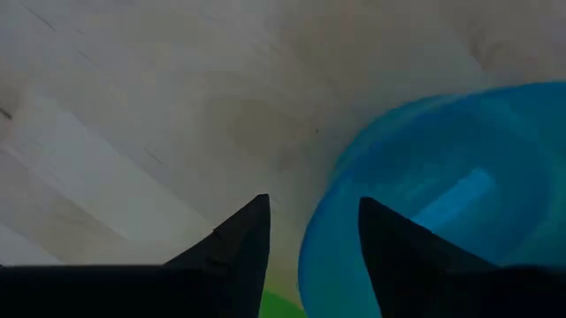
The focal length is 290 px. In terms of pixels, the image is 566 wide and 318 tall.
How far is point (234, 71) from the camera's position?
11.6 centimetres

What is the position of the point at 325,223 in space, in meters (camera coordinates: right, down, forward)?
(0.018, 0.029, 0.133)

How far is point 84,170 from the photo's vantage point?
14.0 cm

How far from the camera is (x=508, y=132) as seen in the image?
11.4 centimetres

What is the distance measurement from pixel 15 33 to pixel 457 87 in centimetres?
18.0

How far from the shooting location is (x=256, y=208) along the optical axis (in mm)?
93

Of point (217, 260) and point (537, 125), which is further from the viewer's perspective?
point (537, 125)

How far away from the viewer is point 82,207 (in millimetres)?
149

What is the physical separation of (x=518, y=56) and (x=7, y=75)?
0.683 feet

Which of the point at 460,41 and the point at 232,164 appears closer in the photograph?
the point at 460,41

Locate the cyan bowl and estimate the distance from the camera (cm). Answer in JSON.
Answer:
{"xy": [442, 194], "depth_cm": 12.7}

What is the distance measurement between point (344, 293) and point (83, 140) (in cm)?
14.7

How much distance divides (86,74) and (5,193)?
8.7cm

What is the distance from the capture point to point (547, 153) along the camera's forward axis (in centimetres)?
11.6

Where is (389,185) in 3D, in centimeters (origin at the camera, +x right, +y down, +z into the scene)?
(4.6, 1.1, 12.6)

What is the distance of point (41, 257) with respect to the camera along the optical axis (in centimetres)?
16.6

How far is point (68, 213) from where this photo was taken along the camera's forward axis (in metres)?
0.152

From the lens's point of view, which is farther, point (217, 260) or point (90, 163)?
point (90, 163)
